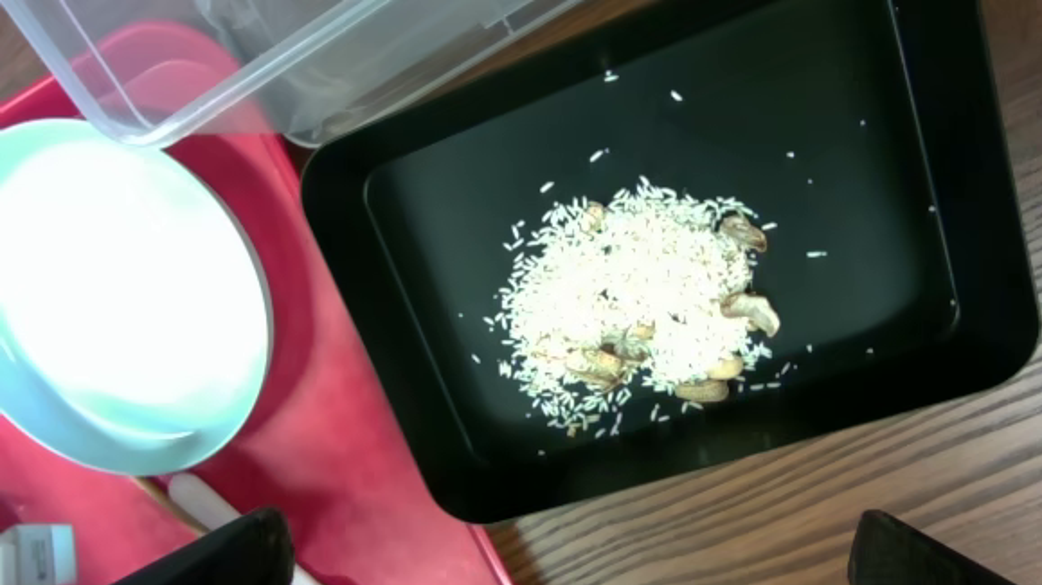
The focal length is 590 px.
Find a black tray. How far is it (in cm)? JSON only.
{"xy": [900, 360], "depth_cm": 27.2}
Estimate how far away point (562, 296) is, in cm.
28.2
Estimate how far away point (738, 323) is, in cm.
27.4
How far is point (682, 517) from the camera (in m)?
0.309
